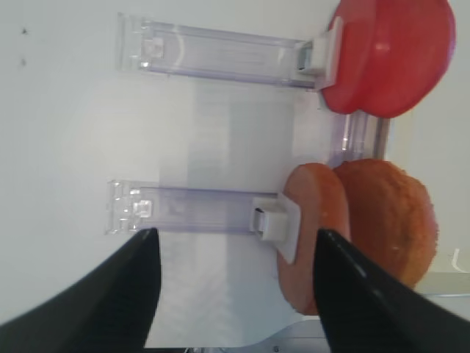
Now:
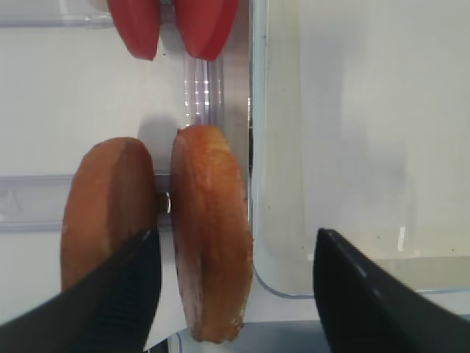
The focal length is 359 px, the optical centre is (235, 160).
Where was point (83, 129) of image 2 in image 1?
[253, 155]
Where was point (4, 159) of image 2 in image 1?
[192, 172]
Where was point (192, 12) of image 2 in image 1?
[384, 89]
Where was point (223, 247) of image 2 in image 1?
[424, 232]
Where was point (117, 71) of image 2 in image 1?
[283, 117]
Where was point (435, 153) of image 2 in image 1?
out of view
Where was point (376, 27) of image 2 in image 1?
[455, 105]
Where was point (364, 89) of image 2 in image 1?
[445, 145]
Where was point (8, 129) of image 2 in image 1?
[200, 150]
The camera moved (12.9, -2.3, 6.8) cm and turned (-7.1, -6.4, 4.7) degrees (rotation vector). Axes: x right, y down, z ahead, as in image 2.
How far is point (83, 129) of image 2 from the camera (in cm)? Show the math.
In image 1: (253, 155)
Lens distortion: small
Corrected for the turn = (253, 155) rotated by (7.1, 6.4, -4.7) degrees = (292, 107)
Shift in x = 292 - 83 = 209 px
Pixels from centre = 292 - 235 = 57 px
Depth = (focal length * move right - pixels from centre * move ahead) / shift = (359 * 12.9 - 57 * 6.8) / 209 = (4631.1 - 387.6) / 209 = 4243.5 / 209 = 20.3 cm
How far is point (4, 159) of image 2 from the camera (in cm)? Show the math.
In image 1: (192, 172)
Lens distortion: small
Corrected for the turn = (192, 172) rotated by (7.1, 6.4, -4.7) degrees = (232, 129)
Shift in x = 232 - 4 = 228 px
Pixels from centre = 232 - 235 = -3 px
Depth = (focal length * move right - pixels from centre * move ahead) / shift = (359 * 12.9 - (-3) * 6.8) / 228 = (4631.1 - (-20.4)) / 228 = 4651.5 / 228 = 20.4 cm
